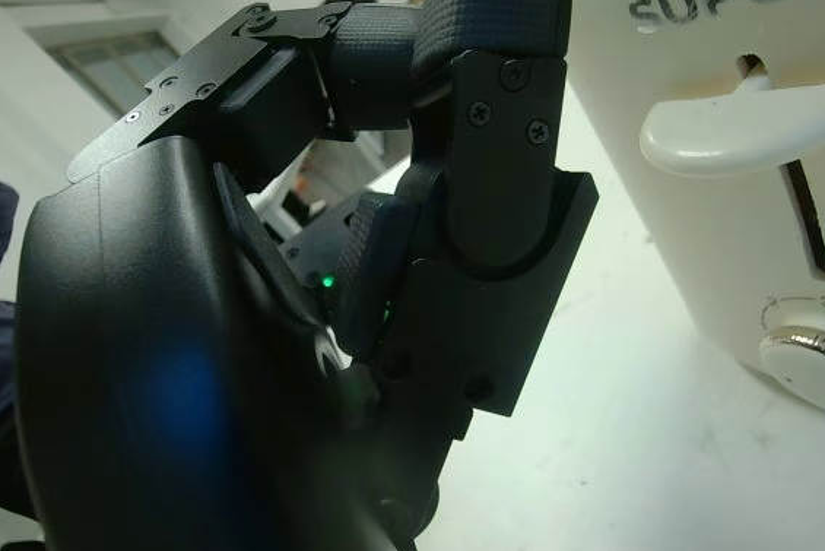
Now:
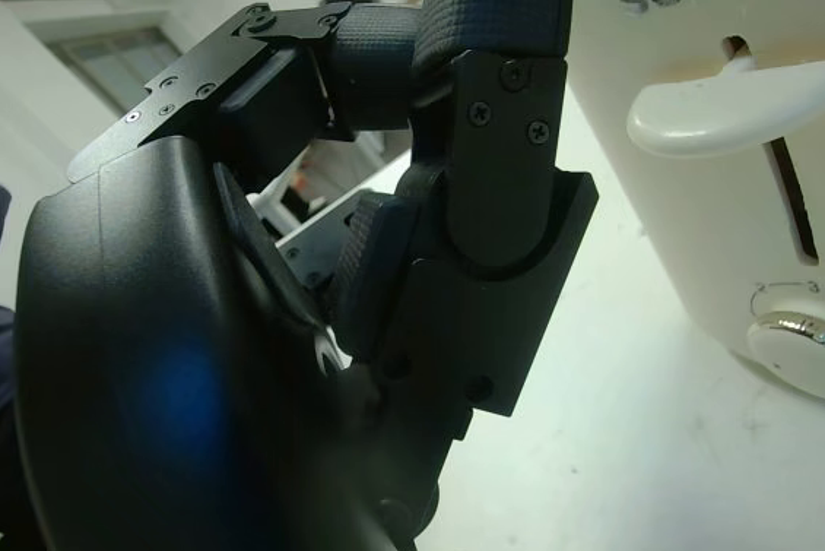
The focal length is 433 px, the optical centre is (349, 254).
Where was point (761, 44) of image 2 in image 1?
[778, 63]
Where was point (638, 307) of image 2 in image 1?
[645, 316]
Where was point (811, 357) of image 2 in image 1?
[822, 371]
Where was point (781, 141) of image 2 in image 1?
[797, 162]
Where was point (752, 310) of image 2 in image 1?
[763, 323]
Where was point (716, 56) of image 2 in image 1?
[731, 74]
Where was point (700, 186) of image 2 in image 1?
[711, 200]
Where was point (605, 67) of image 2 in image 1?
[616, 82]
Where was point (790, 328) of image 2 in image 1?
[803, 343]
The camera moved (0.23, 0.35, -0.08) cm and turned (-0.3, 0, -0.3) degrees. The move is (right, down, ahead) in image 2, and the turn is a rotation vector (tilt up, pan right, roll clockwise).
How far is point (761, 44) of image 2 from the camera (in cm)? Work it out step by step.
In image 1: (778, 63)
Lens distortion: too large to triangulate
Depth by eye ≈ 7.3 cm
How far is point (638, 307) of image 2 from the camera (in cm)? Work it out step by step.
In image 1: (645, 316)
Lens distortion: small
Without the rotation = (645, 316) rotated by (0.3, 0, 0.3) degrees = (644, 315)
Disparity in y = 315 − 307 = 8 px, too small to triangulate
Depth by eye ≈ 19.3 cm
